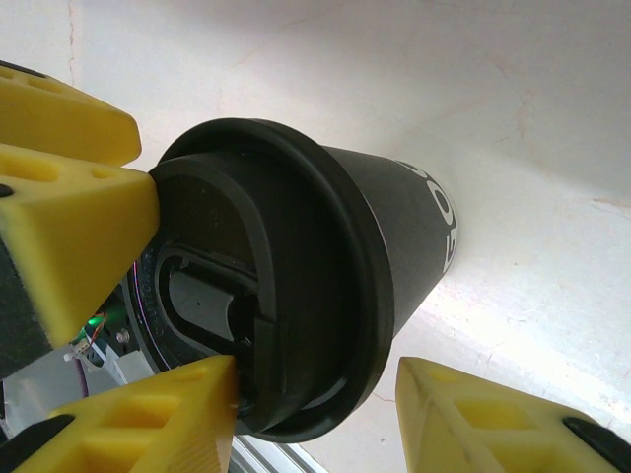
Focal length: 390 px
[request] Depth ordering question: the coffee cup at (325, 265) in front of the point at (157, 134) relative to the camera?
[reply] Yep
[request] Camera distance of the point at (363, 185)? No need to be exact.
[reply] 101 mm
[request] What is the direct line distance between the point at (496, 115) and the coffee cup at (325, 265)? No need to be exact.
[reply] 119 mm
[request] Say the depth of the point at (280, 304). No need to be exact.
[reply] 72 mm
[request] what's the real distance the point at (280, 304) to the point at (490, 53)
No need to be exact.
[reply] 141 mm
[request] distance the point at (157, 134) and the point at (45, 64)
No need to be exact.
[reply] 203 mm
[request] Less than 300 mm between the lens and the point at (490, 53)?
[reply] Yep
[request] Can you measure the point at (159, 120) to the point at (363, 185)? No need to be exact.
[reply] 244 mm
